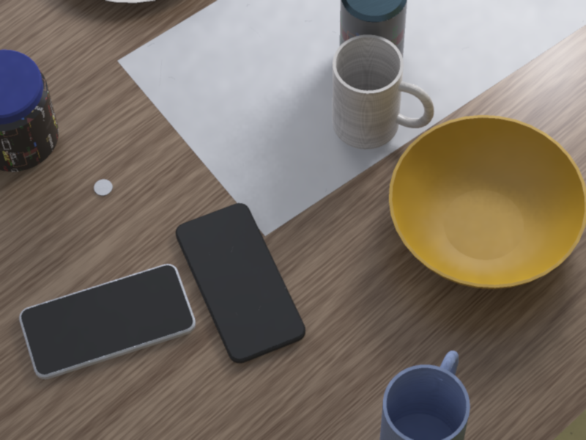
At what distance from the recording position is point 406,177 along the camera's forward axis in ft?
5.221

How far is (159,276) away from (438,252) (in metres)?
0.272

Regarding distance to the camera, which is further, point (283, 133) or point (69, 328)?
point (283, 133)

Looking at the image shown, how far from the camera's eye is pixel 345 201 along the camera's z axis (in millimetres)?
1621

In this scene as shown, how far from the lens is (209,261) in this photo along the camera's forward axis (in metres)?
1.581

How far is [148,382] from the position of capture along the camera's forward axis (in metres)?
1.530

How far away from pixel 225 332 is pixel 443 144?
288 mm

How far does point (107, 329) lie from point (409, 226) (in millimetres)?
308

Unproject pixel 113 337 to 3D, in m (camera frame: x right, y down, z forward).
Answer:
(-0.171, 0.112, 1.544)

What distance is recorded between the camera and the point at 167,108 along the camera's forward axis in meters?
1.678

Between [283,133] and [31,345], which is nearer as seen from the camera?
[31,345]

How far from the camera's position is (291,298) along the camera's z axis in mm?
1562

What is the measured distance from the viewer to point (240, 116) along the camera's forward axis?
1.671m

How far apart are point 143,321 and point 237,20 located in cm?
36.7

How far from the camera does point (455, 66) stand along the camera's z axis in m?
1.698

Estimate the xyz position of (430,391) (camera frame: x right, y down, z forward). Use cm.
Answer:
(12.3, 15.4, 145.9)

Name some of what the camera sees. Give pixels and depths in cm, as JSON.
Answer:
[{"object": "phone", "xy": [240, 283], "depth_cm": 156.9}]
